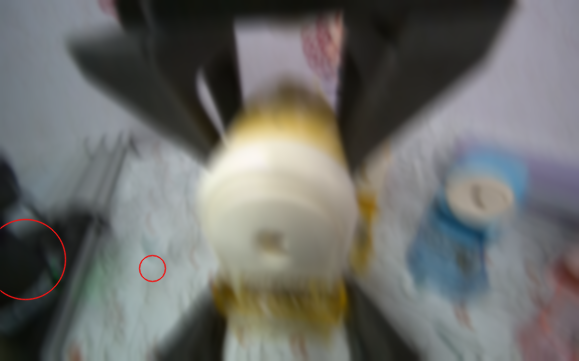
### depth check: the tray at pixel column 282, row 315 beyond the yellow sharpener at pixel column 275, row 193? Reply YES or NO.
YES.

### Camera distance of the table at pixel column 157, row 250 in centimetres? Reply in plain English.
22.3 cm, roughly.

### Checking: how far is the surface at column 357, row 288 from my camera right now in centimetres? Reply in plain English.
Maybe 8.3 cm.

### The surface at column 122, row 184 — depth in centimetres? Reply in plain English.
It's about 31.4 cm away.

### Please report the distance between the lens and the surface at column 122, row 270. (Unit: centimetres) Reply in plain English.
It's 20.6 cm away.

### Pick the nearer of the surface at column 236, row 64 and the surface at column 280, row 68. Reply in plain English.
Closer: the surface at column 236, row 64

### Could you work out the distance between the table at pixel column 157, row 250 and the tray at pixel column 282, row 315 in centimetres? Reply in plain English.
That's roughly 20.8 cm.

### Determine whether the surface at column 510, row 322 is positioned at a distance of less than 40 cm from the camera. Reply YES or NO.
YES.

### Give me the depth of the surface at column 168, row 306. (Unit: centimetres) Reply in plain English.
The surface at column 168, row 306 sits about 17.9 cm away.

